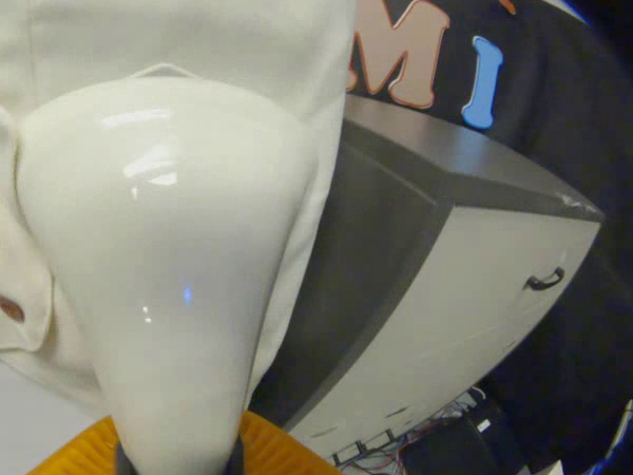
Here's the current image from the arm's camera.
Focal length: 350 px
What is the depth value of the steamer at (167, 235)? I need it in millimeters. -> roughly 89 mm
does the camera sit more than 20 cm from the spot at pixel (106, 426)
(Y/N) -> N
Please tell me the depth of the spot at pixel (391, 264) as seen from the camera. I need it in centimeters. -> roughly 16.2 cm
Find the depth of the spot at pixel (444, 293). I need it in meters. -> roughly 0.201 m
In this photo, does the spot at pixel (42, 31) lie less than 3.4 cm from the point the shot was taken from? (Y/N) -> N
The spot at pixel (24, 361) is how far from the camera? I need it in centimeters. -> roughly 11.3 cm
